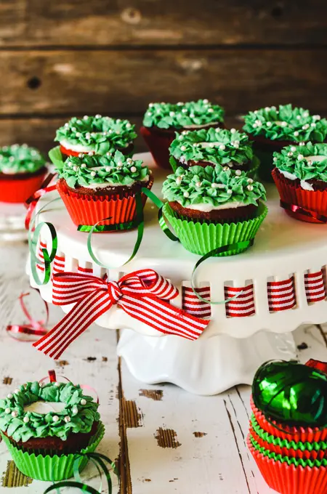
dist the red velvet cupcake seen at (103, 189) to the red cupcake liner seen at (99, 206) (centimetres): 1.2
the cupcake seen at (214, 208) est. width (centimetres): 6.9
the green frosting wreath seen at (211, 187) len (centimetres): 6.8
the red velvet cupcake seen at (103, 189) physical width (centimetres): 6.5
